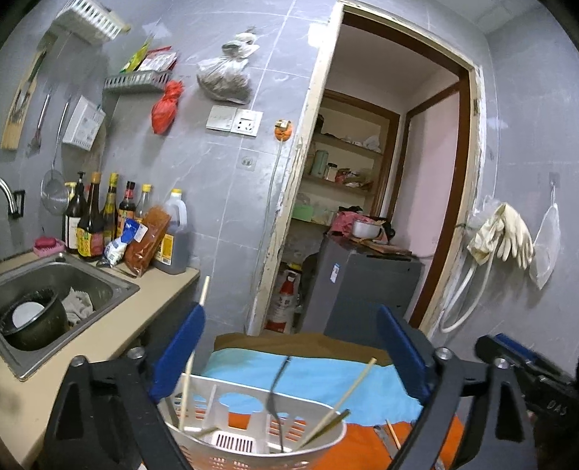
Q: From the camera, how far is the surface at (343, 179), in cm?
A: 200.4
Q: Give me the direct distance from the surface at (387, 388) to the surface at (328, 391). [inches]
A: 5.1
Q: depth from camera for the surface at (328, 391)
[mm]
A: 327
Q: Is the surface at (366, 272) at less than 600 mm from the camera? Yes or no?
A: No.
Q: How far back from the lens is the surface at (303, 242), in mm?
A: 1997
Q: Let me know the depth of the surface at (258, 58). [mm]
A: 625
